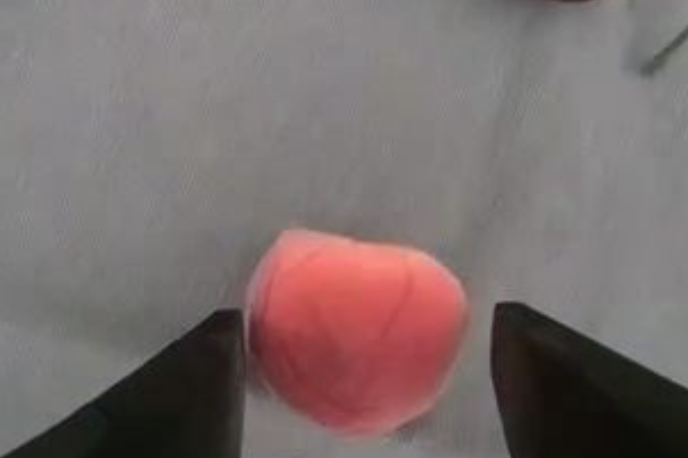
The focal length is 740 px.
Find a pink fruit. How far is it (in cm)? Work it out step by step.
Pixel: (354, 329)
Opposite edges: (336, 428), (367, 241)
Span in pixels = √((367 − 336)² + (428 − 241)²) = 190 px
Actual span ≈ 2.8 cm
Depth = focal length × actual span ÷ span in pixels = 740 × 2.8 ÷ 190 = 10.9 cm
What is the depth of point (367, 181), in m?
0.12
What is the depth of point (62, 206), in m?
0.12
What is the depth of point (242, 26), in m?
0.12
